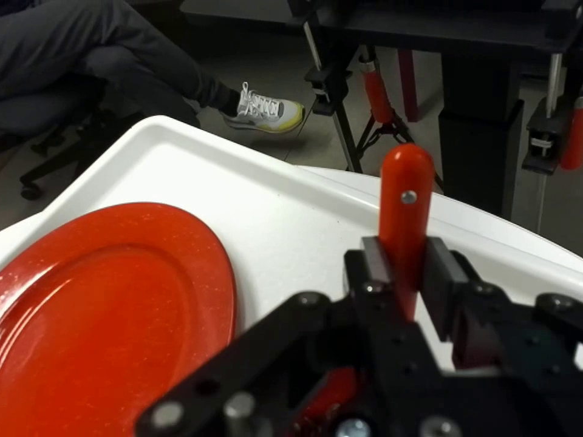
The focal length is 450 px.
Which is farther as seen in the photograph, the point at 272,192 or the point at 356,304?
the point at 272,192

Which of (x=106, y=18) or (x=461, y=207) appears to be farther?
(x=106, y=18)

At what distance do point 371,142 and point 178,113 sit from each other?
1.752 feet

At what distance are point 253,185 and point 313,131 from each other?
121.5 cm

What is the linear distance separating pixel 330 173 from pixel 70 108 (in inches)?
42.28

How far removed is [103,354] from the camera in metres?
0.34

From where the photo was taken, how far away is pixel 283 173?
0.37 m

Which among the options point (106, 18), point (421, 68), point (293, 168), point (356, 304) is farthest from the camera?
point (421, 68)

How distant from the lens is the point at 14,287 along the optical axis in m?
0.39

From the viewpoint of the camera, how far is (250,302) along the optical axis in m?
0.34

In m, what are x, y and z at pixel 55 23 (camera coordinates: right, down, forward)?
(-0.530, -0.441, 1.038)

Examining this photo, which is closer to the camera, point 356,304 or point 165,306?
point 356,304

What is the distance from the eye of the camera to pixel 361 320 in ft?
0.36

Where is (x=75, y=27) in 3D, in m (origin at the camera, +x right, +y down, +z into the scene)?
(-0.488, -0.434, 1.038)

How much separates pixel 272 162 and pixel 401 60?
109.4 cm

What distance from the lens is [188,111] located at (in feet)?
4.09

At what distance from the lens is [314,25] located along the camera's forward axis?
387 mm

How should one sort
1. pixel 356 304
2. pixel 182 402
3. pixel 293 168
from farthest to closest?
1. pixel 293 168
2. pixel 356 304
3. pixel 182 402

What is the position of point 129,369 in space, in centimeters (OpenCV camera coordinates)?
(-11.5, 10.8, 32.7)

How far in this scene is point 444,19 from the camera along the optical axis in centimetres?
34.0

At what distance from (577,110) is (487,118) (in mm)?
122

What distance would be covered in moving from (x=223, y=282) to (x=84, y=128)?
138.1 cm

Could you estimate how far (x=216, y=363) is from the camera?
3.80 inches
